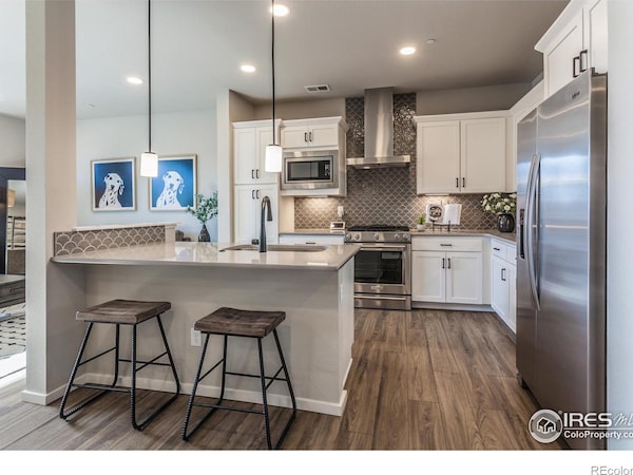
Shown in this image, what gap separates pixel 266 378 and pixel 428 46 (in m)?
3.31

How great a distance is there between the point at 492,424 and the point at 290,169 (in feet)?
11.8

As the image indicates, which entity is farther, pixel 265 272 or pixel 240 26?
pixel 240 26

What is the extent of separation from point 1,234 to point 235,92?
408cm

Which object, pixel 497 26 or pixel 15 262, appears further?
pixel 15 262

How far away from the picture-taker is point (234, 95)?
4.80 m

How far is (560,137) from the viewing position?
173 centimetres

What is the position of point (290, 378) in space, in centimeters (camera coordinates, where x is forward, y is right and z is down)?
(213, -15, 83)

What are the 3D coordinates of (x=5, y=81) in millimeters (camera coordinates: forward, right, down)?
(4526, -3849, -1929)

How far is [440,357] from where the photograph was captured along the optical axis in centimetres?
284

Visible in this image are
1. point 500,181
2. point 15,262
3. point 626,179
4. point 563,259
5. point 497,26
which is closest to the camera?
point 626,179

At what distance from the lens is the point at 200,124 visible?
5631 millimetres

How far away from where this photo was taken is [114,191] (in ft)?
19.7

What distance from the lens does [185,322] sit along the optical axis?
2.29m

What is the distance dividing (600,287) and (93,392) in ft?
9.43

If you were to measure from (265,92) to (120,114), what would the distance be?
2.69m

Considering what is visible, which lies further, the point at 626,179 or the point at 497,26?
the point at 497,26

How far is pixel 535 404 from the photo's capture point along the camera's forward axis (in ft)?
6.87

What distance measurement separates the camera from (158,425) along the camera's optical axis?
1.94 meters

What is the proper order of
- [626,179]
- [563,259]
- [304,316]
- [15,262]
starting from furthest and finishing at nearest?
[15,262]
[304,316]
[563,259]
[626,179]

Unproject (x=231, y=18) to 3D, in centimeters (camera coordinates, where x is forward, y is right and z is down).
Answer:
(302, -71, -183)

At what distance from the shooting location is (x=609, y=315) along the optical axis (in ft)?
4.91

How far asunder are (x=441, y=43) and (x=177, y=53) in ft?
8.50
